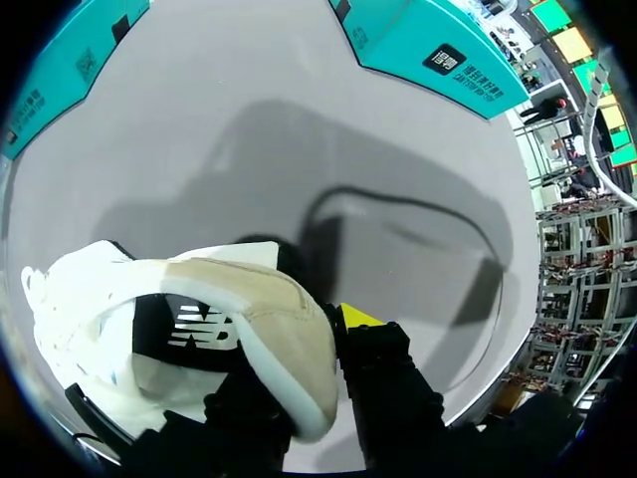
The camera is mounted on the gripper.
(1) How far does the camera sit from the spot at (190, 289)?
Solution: The scene depth at the spot at (190, 289) is 63 mm.
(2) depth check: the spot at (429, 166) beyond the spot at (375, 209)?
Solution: Yes
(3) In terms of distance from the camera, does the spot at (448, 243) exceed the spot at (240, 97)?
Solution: Yes
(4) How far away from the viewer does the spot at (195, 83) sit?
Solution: The scene depth at the spot at (195, 83) is 152 mm.
